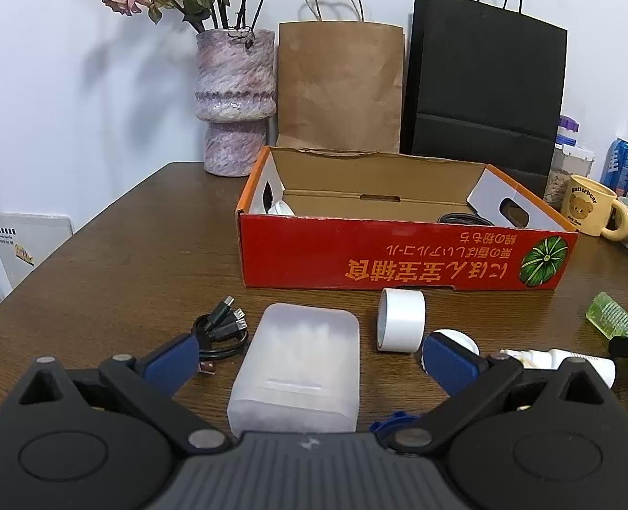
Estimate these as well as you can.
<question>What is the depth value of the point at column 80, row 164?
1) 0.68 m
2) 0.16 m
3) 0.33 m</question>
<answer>1</answer>
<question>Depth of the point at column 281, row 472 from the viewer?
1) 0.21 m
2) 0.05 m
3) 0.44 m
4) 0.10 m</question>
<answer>2</answer>
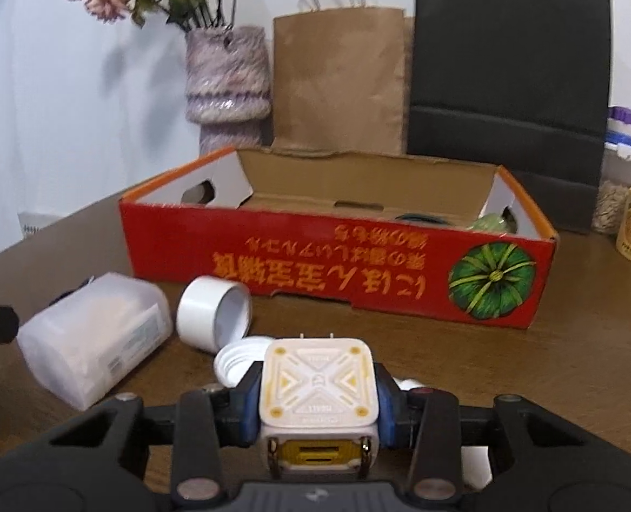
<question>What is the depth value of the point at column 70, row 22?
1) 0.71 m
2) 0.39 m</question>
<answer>1</answer>
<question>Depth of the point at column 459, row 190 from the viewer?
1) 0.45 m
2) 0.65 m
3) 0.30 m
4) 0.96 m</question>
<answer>1</answer>
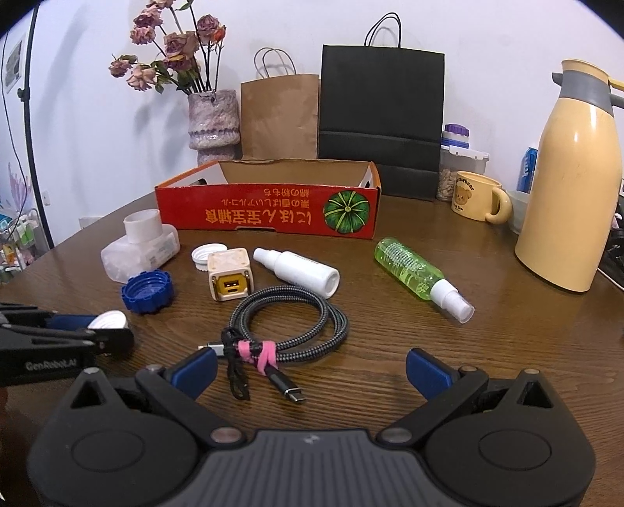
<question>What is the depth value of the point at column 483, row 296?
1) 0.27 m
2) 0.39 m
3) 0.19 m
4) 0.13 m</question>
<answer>1</answer>
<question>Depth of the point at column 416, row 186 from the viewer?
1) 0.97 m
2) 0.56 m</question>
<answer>2</answer>
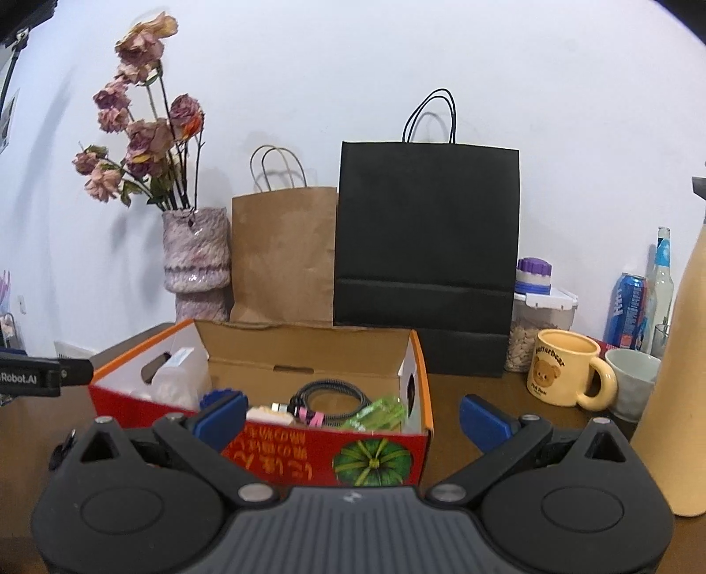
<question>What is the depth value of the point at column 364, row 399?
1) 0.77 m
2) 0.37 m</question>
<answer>2</answer>
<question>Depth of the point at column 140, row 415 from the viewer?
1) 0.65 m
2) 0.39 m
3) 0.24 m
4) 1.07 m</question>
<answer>3</answer>
